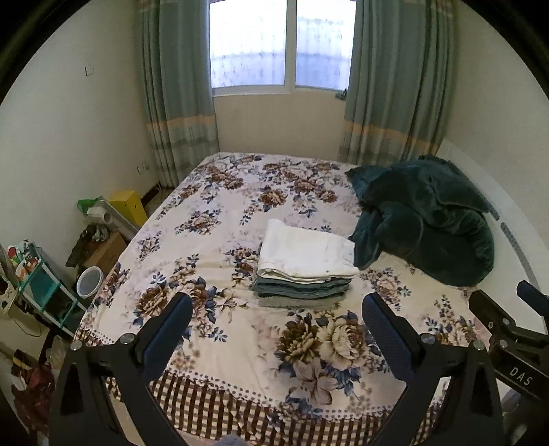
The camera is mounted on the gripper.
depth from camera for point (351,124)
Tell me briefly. Estimated at 1.38 m.
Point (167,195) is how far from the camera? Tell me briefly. Maybe 2.03 m.
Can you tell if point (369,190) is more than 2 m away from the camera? no
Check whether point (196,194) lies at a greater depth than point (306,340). yes
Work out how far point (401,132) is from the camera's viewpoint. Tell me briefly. 1.30 m.
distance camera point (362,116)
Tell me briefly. It's 1.31 m away.
